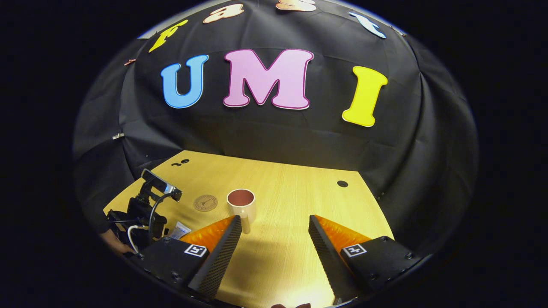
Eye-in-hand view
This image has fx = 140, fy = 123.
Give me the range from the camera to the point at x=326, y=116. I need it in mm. about 483 mm
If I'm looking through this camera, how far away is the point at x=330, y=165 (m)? about 0.617 m
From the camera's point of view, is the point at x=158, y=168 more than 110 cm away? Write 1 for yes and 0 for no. 0
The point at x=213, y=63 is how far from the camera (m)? about 0.405 m
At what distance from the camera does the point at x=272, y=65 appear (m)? about 0.400 m
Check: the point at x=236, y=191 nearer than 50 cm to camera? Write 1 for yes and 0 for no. 1
